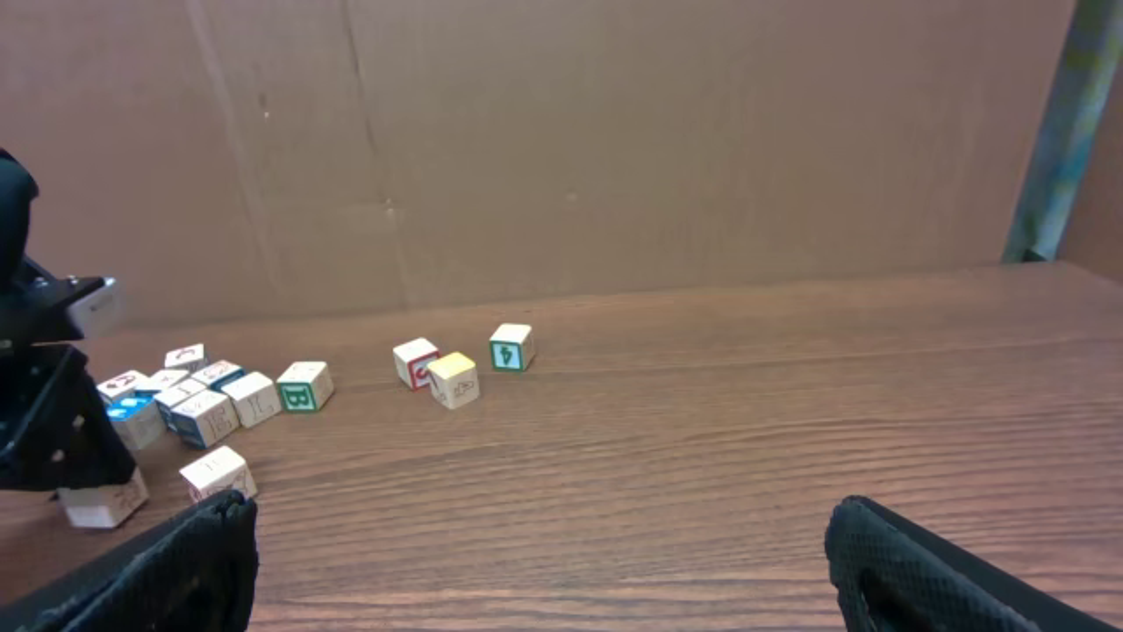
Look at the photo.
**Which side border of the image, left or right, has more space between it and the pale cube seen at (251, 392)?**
right

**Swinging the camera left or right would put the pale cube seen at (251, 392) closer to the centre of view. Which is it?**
left

